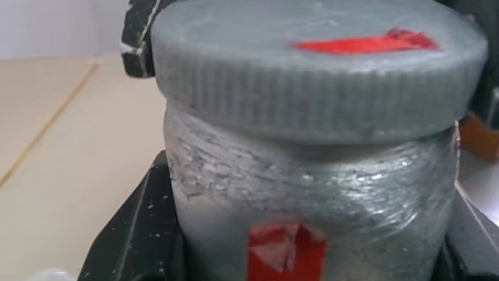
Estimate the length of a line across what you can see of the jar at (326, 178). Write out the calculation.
Physical size ≈ 4.0 cm
Endpoints: (172, 181), (454, 176)
Size in pixels = √((454 - 172)² + (181 - 176)²) = 282 px
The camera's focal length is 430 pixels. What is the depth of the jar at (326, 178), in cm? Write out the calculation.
Depth = focal length · physical size / size in pixels = 430 · 4.0 / 282 = 6.1 cm
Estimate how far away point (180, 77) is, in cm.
5.5
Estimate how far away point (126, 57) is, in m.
0.067
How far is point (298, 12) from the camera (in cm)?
6.4
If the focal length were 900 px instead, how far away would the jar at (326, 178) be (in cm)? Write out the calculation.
Depth = focal length · physical size / size in pixels = 900 · 4.0 / 282 = 12.8 cm
